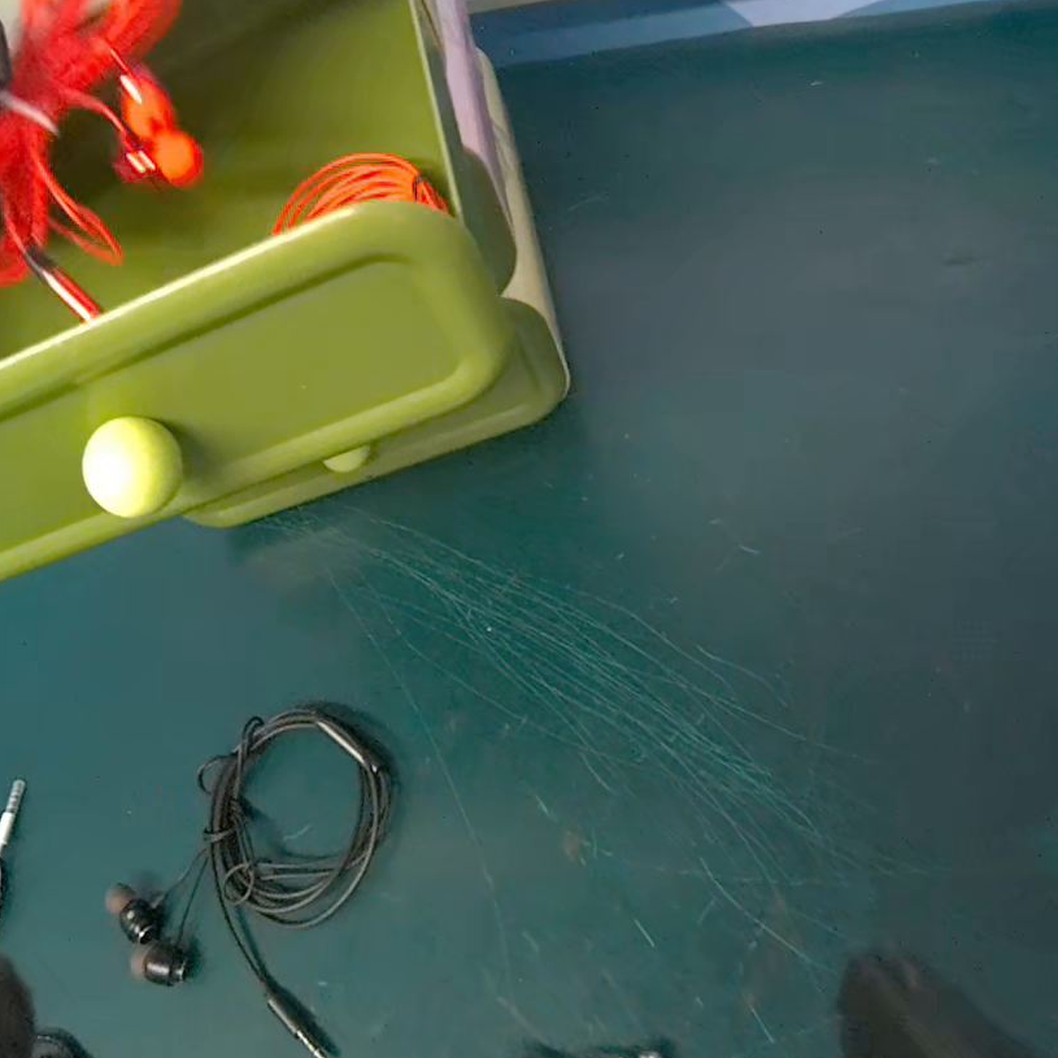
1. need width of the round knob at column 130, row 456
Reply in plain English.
The true width of the round knob at column 130, row 456 is 24 millimeters.
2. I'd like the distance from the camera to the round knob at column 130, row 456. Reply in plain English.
The distance between the lens and the round knob at column 130, row 456 is 214 millimeters.
